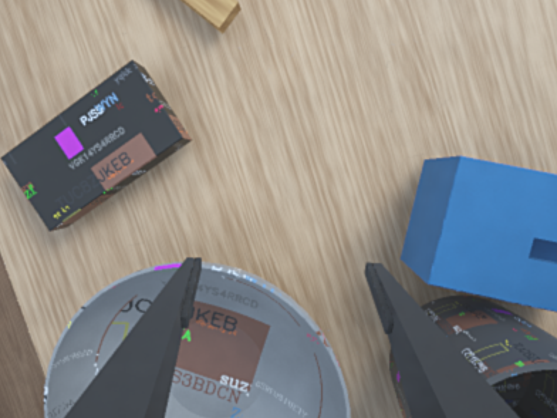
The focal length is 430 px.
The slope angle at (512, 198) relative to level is 0°.
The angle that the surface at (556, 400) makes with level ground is 88°.
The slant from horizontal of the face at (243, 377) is 0°.
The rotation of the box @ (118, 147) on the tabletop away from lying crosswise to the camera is 33°.
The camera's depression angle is 84°.
